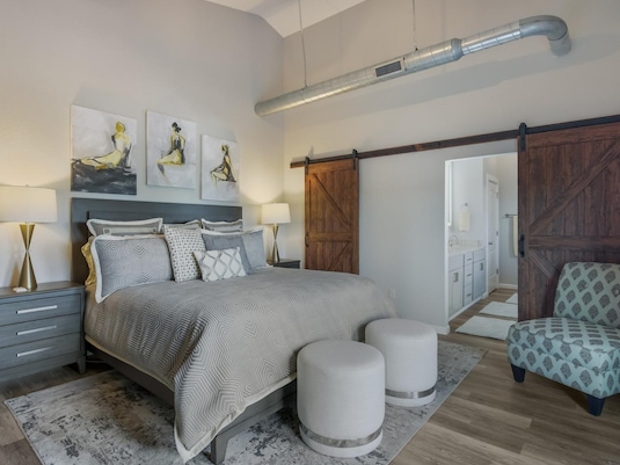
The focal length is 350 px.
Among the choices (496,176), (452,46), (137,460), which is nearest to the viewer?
(137,460)

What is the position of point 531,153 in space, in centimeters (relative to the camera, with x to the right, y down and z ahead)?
(219, -78, 352)

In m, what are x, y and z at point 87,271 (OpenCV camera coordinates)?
(-2.19, 0.39, 3.39)

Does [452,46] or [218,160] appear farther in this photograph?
[218,160]

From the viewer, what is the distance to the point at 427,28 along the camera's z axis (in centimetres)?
416

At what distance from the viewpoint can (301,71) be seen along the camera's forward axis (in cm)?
532

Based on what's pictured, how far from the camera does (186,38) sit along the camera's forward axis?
4245 mm

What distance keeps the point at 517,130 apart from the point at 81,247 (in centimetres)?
448

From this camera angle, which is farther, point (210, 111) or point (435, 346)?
point (210, 111)

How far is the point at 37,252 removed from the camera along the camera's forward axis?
315cm

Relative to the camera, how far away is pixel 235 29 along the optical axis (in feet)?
15.8

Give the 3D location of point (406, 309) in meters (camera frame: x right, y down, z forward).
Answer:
(1.21, 0.97, 4.45)

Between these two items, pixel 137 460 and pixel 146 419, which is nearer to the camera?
pixel 137 460

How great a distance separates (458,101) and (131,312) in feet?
12.8

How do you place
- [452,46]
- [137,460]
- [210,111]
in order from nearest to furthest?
[137,460] < [452,46] < [210,111]

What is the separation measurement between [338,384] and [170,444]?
104 cm

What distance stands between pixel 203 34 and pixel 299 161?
210 cm

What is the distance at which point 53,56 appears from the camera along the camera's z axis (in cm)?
321

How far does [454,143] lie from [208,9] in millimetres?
3505

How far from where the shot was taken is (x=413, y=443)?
2033 mm

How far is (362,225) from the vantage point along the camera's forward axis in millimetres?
4792

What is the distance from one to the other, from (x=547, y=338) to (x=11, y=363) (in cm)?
398

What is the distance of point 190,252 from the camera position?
319 centimetres
